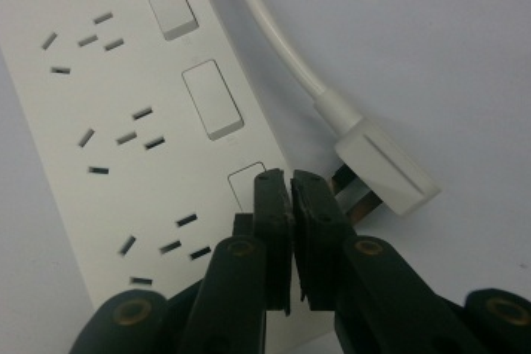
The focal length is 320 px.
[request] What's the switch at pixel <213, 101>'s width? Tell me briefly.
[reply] Around 0.5in, I'd say.
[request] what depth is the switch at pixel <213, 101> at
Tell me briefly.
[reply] Estimated at 4.7in.
